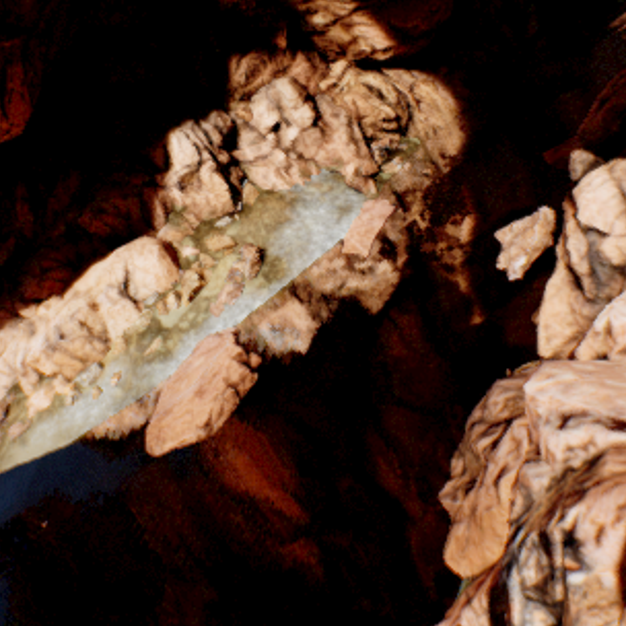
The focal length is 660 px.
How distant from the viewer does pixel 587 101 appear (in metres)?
26.5

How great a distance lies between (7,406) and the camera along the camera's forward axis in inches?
1102

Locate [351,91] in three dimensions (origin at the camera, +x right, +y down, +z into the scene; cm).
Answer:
(180, -1058, 2999)

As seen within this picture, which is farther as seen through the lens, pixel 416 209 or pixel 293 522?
pixel 416 209

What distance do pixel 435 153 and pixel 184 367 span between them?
48.2 feet

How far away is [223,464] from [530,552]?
12.8m

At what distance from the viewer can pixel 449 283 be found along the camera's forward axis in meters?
21.5

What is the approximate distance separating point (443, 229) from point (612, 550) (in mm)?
17965

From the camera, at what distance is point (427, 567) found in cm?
1455

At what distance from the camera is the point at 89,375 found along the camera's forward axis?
1050 inches

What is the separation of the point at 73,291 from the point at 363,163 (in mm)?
14063

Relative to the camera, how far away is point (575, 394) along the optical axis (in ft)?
31.3

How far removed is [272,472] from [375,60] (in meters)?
20.6

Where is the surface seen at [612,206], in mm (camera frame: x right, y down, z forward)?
(5125, -1923, 11606)

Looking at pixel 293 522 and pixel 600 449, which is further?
pixel 293 522

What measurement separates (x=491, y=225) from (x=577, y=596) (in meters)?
17.2

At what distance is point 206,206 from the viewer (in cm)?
2935

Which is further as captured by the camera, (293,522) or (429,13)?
(429,13)

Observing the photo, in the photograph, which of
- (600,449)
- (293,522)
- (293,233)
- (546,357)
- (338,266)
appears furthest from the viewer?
(293,233)

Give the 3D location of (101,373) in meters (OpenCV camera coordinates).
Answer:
(-8.49, 2.20, 26.80)

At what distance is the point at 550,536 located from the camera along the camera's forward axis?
7.97 metres

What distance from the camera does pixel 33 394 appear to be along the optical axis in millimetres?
27432

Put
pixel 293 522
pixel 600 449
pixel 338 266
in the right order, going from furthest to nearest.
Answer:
pixel 338 266, pixel 293 522, pixel 600 449
